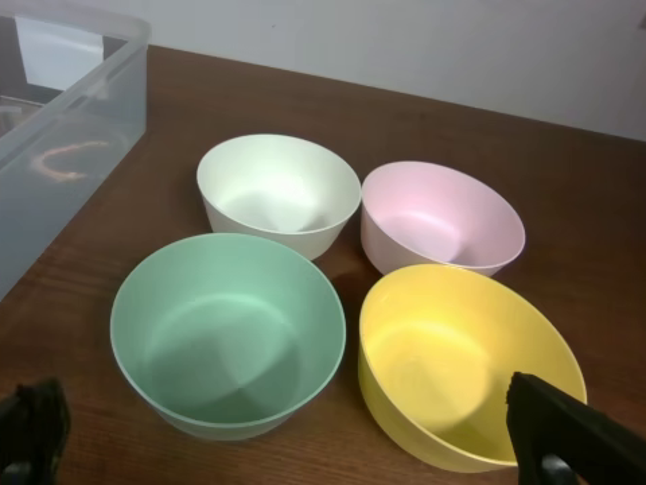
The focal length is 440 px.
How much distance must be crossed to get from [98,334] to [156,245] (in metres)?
0.080

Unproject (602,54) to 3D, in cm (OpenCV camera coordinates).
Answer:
(33.4, -22.6, 55.9)

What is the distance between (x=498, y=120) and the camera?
22.97 inches

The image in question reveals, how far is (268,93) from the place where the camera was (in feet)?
1.704

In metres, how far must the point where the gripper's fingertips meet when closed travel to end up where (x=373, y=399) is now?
0.142

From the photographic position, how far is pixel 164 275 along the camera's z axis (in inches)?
9.78

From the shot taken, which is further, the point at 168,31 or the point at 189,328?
the point at 168,31

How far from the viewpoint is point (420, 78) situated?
0.585m

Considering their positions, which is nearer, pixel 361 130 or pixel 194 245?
pixel 194 245

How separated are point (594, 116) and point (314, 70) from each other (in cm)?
37.2

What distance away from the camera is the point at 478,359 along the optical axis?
0.946ft

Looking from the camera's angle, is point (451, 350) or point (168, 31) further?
point (168, 31)

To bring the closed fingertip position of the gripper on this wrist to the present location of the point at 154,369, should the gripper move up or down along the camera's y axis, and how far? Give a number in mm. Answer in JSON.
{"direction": "down", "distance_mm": 37}

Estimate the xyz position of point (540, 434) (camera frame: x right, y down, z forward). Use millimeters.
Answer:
(41, 37, 88)

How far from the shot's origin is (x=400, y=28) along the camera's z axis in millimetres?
549

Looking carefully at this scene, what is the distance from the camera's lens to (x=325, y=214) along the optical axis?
356 millimetres

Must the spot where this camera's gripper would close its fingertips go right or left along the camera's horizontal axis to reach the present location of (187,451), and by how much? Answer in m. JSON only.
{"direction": "left", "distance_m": 0.057}

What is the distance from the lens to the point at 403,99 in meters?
0.576

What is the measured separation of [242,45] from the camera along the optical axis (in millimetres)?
566

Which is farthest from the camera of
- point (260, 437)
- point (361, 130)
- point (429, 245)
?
point (361, 130)

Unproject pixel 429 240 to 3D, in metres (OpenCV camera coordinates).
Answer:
(0.087, -0.002, 0.372)

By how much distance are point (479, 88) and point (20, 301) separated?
0.569 m

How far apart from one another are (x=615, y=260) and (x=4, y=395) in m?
0.465

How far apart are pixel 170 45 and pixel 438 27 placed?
1.136 ft

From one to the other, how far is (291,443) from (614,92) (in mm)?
601

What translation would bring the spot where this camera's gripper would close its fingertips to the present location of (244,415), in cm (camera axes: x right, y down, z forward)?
(-3.2, 5.7, 13.4)

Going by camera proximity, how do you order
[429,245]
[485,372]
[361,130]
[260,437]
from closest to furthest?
[260,437]
[485,372]
[429,245]
[361,130]
